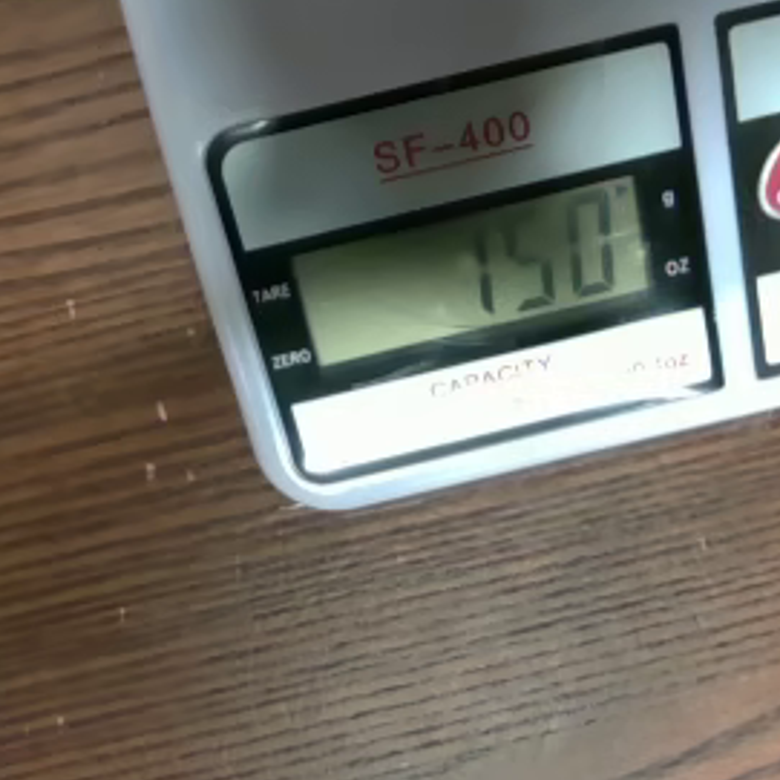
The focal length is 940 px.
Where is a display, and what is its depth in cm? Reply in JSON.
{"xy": [531, 260], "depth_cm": 14.0}
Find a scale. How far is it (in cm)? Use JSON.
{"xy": [634, 179], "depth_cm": 13.7}
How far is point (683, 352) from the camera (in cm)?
14.6
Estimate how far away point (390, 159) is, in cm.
13.3
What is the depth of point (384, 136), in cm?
13.2
